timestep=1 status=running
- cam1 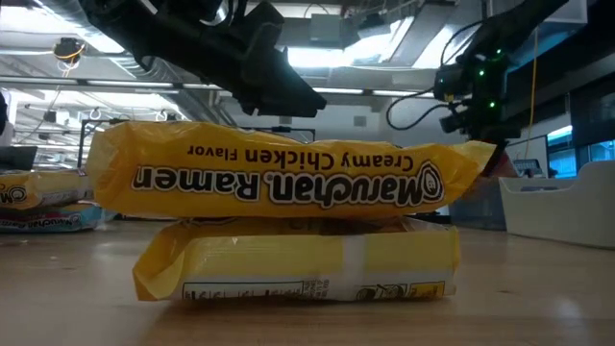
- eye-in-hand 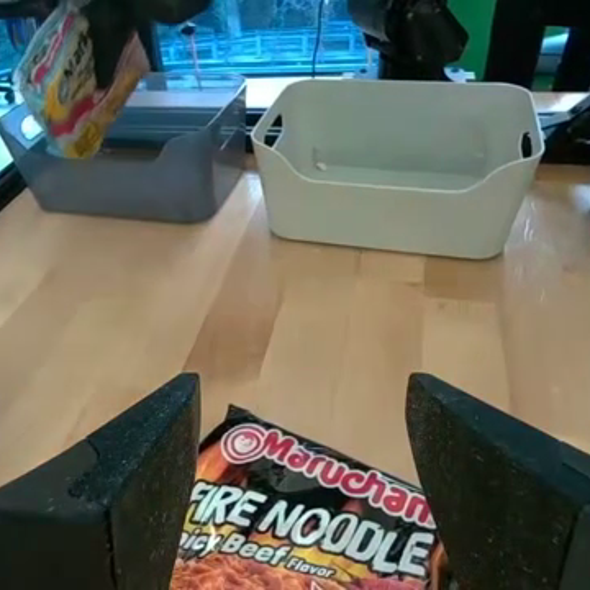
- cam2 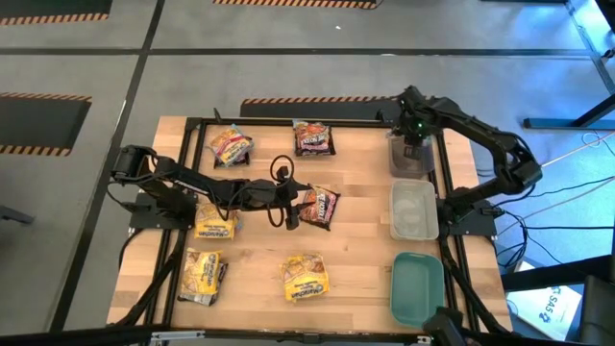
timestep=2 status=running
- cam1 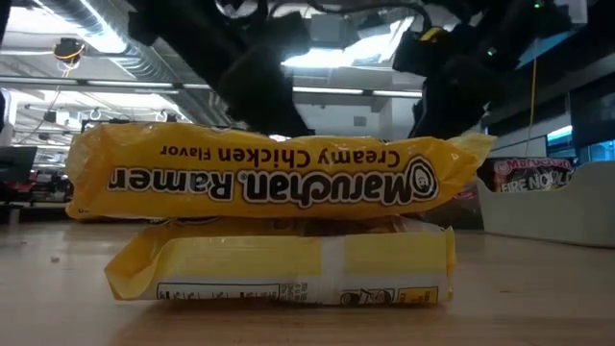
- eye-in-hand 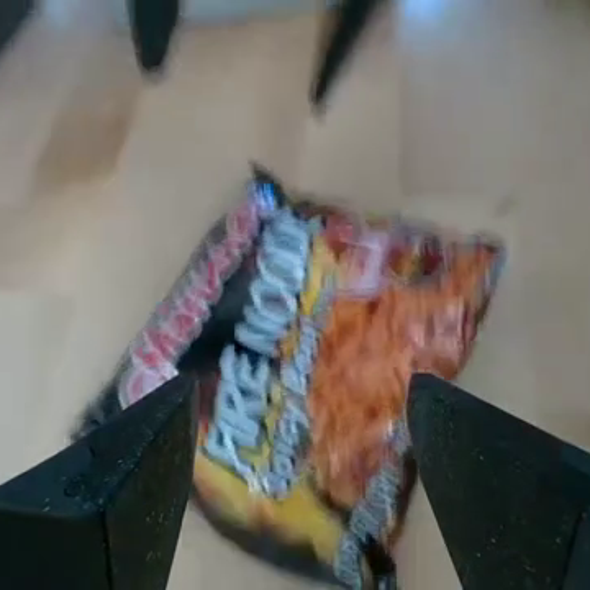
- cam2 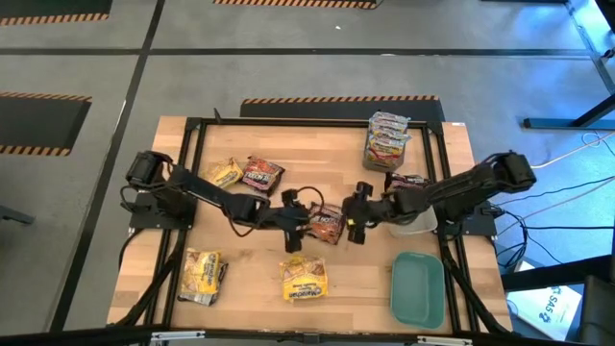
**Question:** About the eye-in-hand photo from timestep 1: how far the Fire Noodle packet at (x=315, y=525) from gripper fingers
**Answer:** Measured at the fingertips, my distance to the Fire Noodle packet at (x=315, y=525) is 13.4 cm.

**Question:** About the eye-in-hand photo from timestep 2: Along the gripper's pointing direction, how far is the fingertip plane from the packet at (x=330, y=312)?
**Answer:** Measured along the approach axis, the fingertips are short of the packet at (x=330, y=312) by 7.3 cm.

